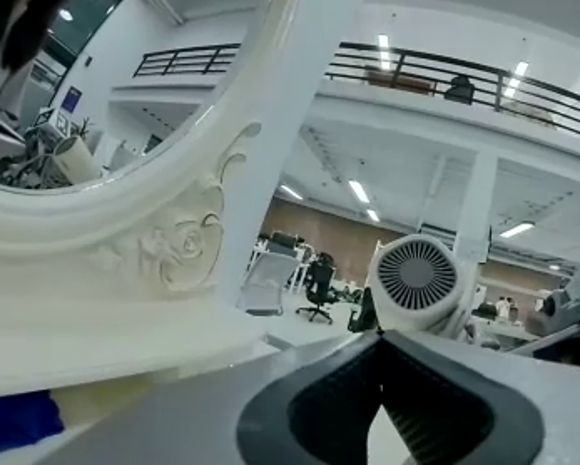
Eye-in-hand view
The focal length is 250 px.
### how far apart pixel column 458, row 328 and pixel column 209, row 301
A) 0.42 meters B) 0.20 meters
A)

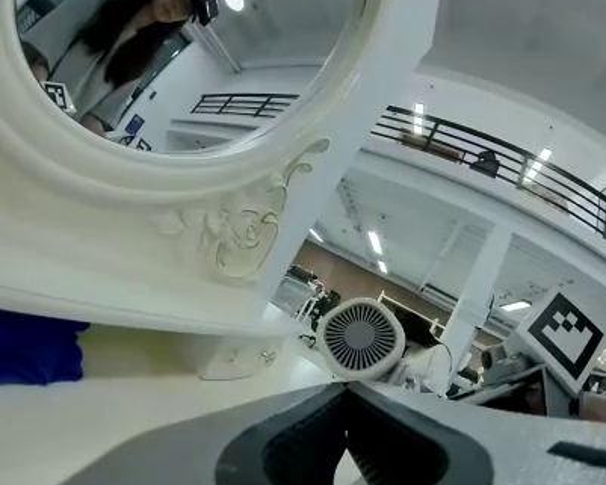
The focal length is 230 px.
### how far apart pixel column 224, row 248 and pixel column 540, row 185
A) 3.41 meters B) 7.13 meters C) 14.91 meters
A)

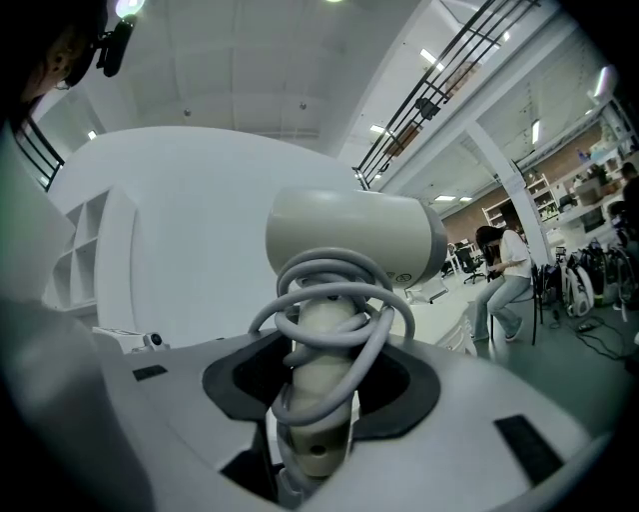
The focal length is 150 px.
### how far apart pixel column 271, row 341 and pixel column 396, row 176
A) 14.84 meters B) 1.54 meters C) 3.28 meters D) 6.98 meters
C)

